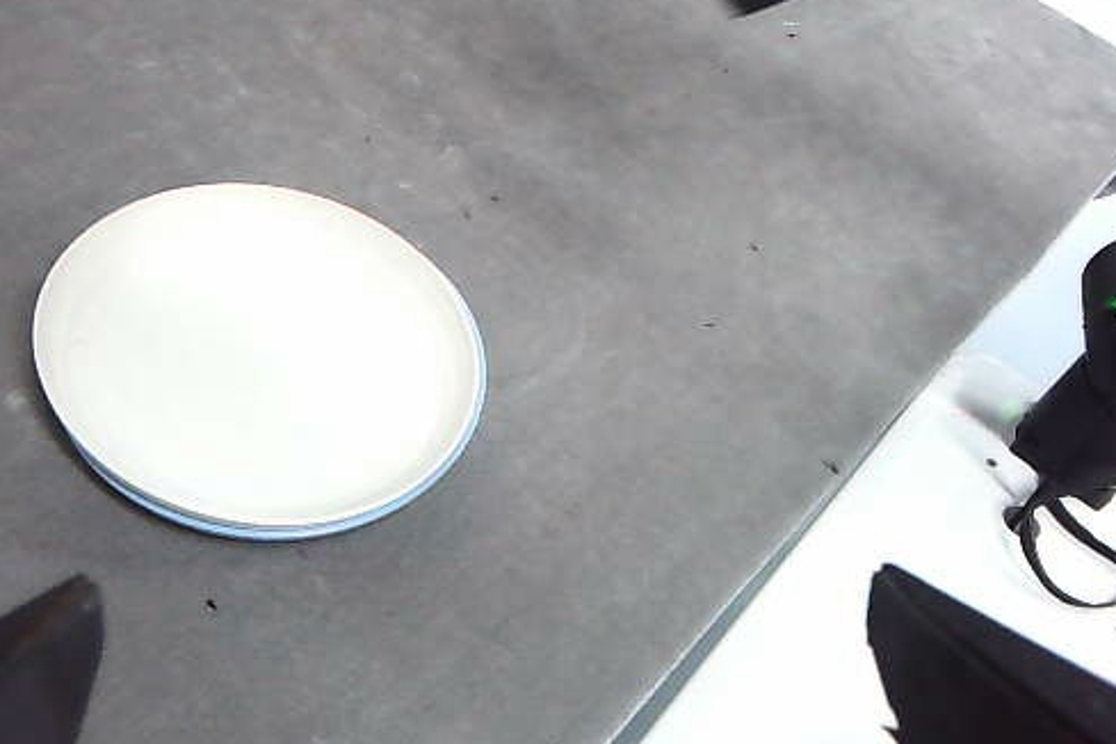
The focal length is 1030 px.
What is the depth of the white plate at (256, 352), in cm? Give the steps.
Real span ≈ 21.1 cm
Edges: (35, 362), (484, 362)
Span in the image = 484 − 35 = 449 px
Depth = focal length × real span ÷ span in the image = 1030 × 21.1 ÷ 449 = 48.4 cm
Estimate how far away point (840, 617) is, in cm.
48.8
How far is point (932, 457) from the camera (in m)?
0.562
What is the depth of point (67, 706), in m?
0.113
